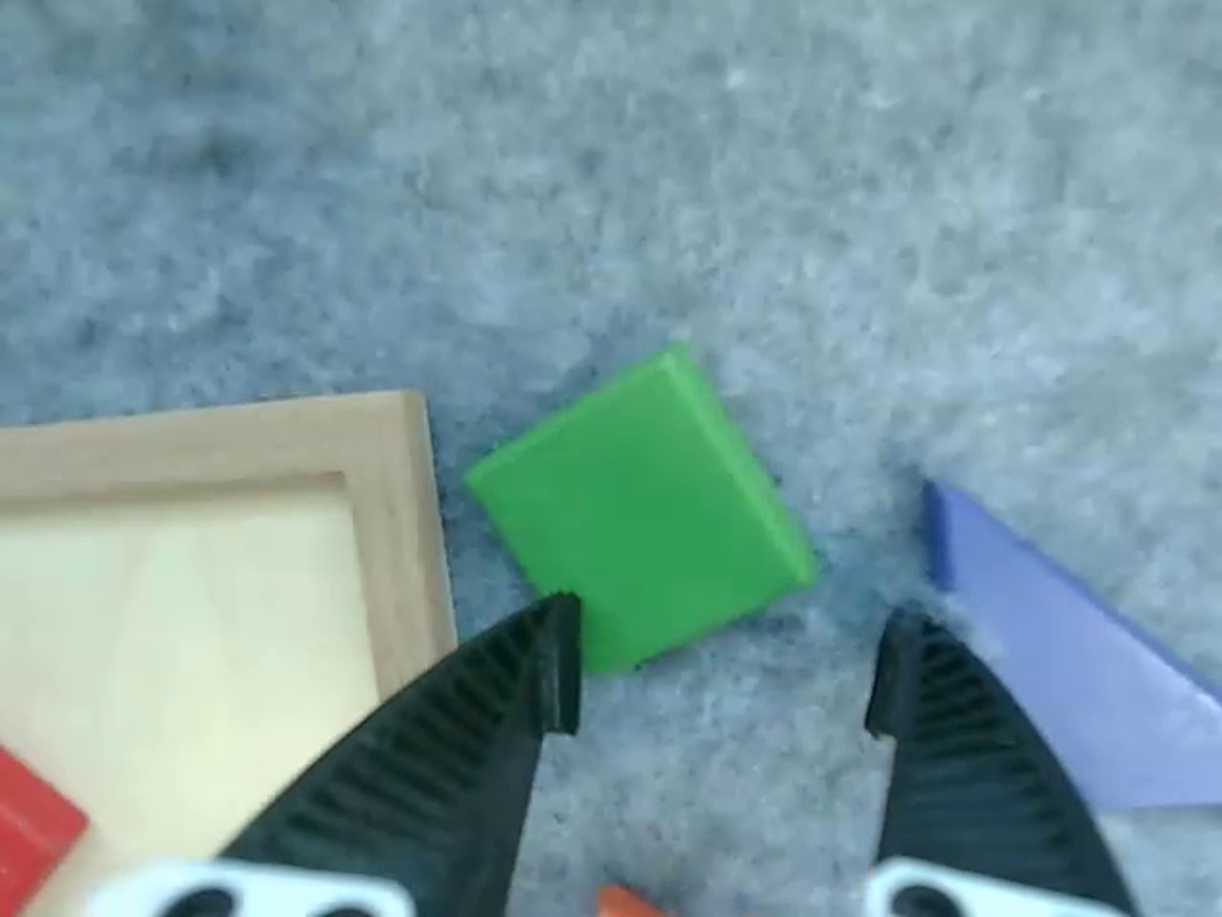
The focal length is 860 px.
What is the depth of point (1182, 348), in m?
0.115
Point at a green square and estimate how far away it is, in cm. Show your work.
Pixel: (640, 501)
Edge pixels: (573, 406), (710, 631)
Apparent size = √((710 - 573)² + (631 - 406)²) = 263 px
Physical size ≈ 3.5 cm
Depth = focal length · physical size / apparent size = 860 · 3.5 / 263 = 11.4 cm
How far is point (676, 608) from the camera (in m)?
0.117
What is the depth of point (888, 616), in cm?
12.2
